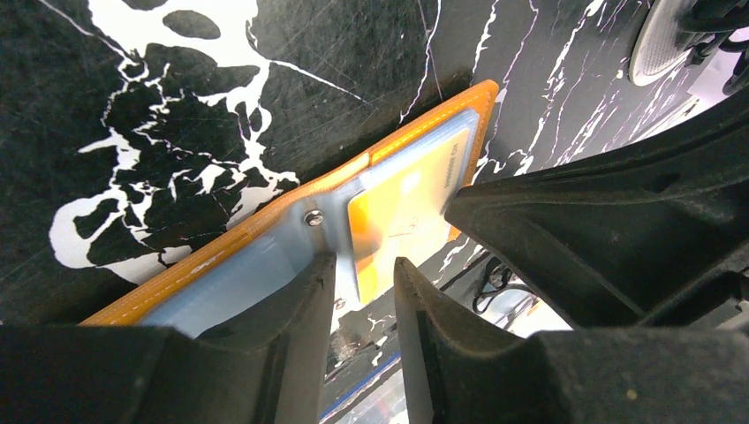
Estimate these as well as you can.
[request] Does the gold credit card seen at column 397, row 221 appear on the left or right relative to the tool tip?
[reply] Right.
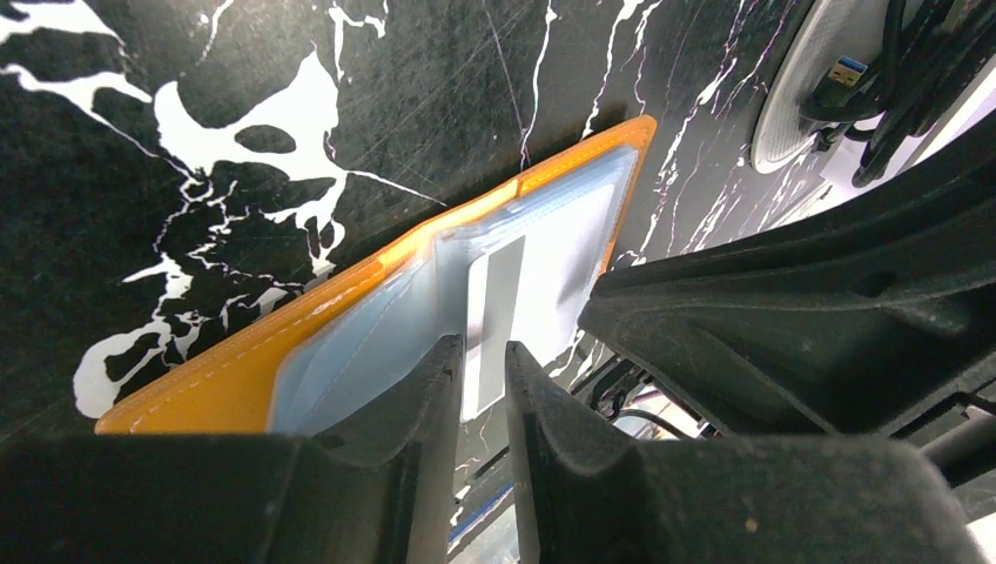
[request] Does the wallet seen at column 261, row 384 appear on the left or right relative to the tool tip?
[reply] Left.
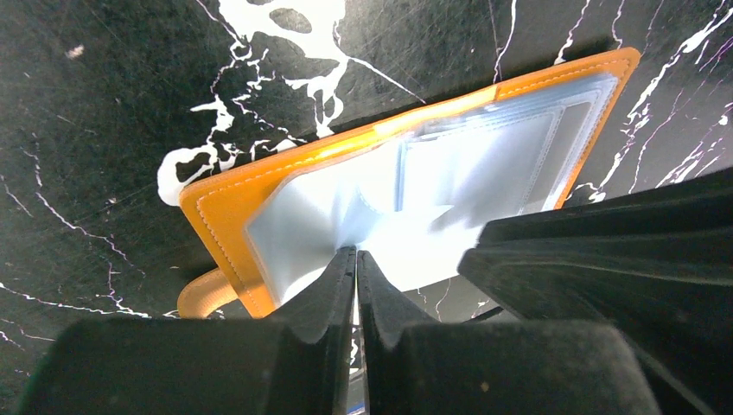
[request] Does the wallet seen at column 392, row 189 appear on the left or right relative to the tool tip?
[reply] Right.
